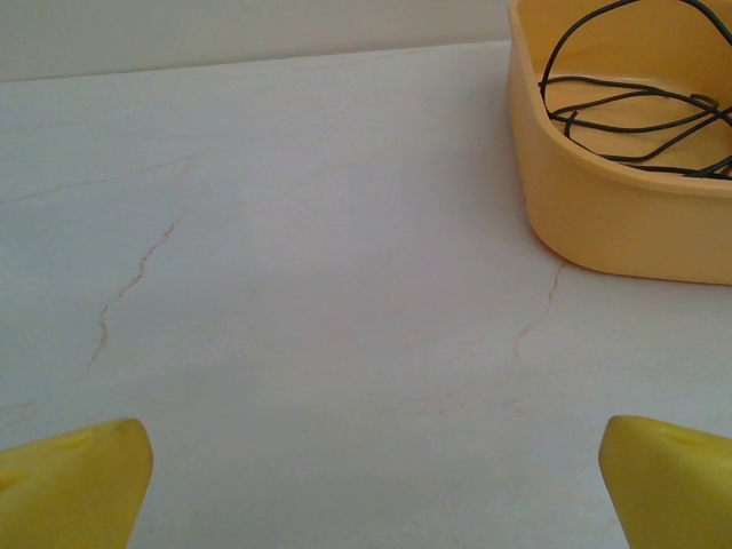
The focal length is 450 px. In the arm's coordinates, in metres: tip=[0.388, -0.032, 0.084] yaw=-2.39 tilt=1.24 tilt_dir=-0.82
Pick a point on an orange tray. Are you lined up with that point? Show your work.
Orange tray: pixel (613, 217)
Spot straight below the gripper: (374, 540)
Gap right in the image ≈ 0.101 m
Gap up in the image ≈ 0.107 m
Image right, in the arm's axes = (cos(yaw), sin(yaw)) = (cos(-2.39), sin(-2.39)) = (-0.731, -0.683)
Image up, in the arm's axes = (-sin(yaw), cos(yaw)) = (0.683, -0.731)
Move = gap right × image right + gap up × image up = 0.101 × (-0.731, -0.683) + 0.107 × (0.683, -0.731) = (-0.001, -0.147) m
Goal = tip + move = (0.388, -0.032) + (-0.001, -0.147) = (0.387, -0.179) m
Distance to move = √((-0.001)² + (-0.147)²) = 0.147 m
Lined up (within 0.02 m)? 0.147 ≥ 0.02, so no
